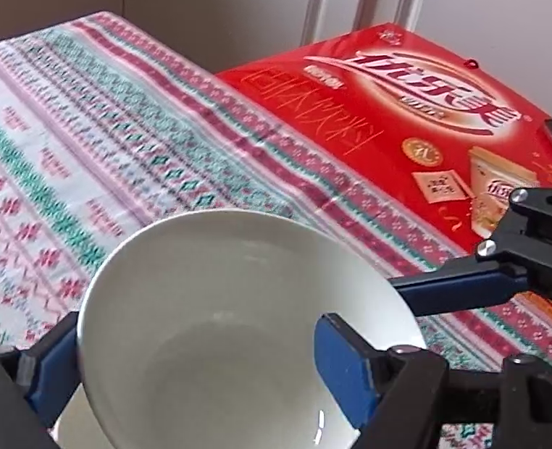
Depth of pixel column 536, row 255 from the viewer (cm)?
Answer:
~16.7 cm
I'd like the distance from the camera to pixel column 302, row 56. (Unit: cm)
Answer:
~57.7 cm
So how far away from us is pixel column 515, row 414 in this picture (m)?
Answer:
~0.079 m
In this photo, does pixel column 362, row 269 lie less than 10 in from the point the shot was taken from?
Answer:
Yes
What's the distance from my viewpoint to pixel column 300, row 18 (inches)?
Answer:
~35.7 in
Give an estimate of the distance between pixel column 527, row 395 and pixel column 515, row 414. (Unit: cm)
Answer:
~0.9 cm
